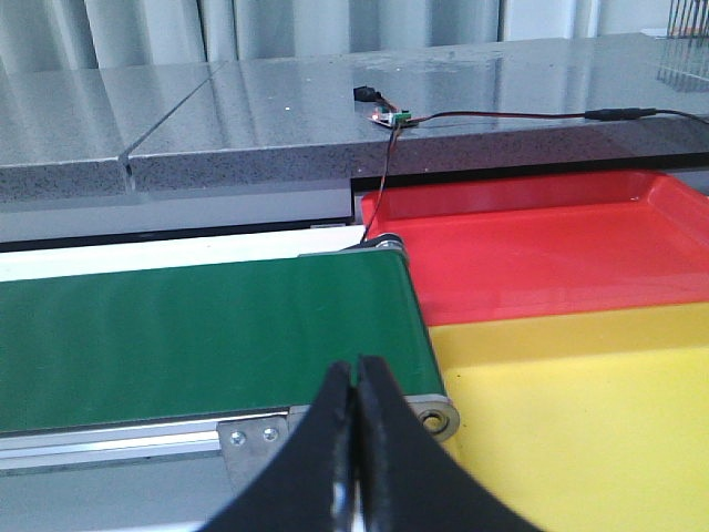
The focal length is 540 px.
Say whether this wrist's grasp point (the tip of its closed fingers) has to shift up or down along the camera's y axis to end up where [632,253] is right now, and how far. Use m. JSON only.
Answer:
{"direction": "up", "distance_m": 0.032}

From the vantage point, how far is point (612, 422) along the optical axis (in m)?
0.33

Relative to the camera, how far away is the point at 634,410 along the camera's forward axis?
334 millimetres

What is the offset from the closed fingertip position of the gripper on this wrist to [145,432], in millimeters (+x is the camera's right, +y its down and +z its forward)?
(-100, 53, 143)

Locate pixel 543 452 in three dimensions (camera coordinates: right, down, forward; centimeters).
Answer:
(10.8, 11.2, 31.0)

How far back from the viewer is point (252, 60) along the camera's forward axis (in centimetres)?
108.2

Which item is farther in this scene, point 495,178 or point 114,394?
point 495,178

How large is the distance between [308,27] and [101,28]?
1.336ft

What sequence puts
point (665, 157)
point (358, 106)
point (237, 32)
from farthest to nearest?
point (237, 32)
point (358, 106)
point (665, 157)

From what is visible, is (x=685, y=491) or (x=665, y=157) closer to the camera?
(x=685, y=491)

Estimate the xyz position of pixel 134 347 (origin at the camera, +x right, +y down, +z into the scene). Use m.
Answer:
(-0.122, 0.053, 0.309)

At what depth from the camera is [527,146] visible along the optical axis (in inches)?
21.84

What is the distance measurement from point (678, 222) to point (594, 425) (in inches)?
12.15

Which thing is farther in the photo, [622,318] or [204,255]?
[204,255]

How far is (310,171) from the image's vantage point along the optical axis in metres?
0.56

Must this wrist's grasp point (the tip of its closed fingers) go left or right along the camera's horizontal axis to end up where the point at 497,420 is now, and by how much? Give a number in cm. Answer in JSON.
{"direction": "right", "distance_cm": 8.6}

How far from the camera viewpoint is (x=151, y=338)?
31.5 centimetres

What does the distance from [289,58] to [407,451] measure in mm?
1098

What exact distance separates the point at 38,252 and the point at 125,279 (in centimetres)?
27.8

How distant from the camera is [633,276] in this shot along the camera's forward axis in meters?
0.47

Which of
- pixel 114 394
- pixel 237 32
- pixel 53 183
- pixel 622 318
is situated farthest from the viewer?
pixel 237 32

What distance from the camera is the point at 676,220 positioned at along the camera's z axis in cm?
54.5

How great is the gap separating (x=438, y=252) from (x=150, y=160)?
0.978ft

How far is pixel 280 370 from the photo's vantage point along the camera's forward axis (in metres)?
0.28

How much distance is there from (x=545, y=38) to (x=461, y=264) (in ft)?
2.69

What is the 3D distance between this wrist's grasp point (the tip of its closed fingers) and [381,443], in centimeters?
3.5

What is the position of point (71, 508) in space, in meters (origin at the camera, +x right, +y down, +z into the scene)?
(-0.144, 0.131, 0.284)
